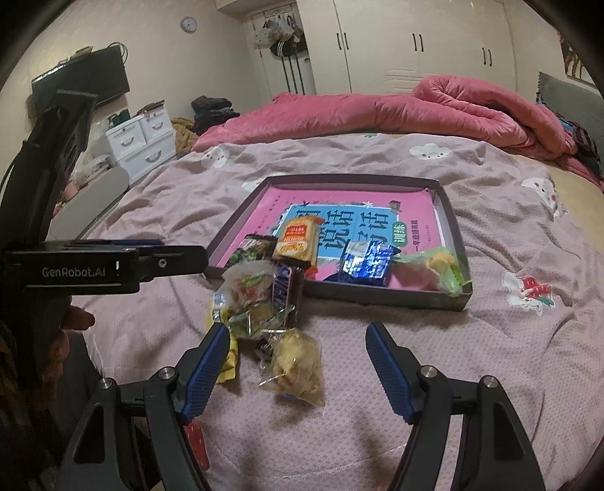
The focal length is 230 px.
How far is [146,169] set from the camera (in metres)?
1.185

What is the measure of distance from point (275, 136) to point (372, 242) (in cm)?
60.1

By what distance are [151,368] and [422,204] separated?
41.5 centimetres

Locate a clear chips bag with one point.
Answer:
(296, 365)

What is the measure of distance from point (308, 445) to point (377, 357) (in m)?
0.101

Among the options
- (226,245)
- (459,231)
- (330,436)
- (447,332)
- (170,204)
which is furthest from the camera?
(170,204)

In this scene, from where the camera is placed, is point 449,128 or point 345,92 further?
point 345,92

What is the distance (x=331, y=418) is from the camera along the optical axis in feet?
0.480

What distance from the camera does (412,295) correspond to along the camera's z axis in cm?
18.5

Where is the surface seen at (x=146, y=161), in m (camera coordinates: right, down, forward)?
(-1.009, -0.675, 1.171)

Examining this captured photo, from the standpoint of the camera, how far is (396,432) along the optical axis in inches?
4.92

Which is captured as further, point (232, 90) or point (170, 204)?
point (232, 90)

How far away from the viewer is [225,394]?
175 mm

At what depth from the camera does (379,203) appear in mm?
330

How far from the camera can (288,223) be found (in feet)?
0.972

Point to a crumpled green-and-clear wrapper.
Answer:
[249, 293]

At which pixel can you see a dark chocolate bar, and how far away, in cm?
(289, 295), 20.2 cm

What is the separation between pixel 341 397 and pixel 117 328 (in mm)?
299

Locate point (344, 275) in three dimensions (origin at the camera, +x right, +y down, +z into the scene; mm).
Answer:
(43, 11, 221)

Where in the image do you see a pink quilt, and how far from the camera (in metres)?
(396, 110), 0.575 metres

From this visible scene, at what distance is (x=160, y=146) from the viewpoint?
1.247 m
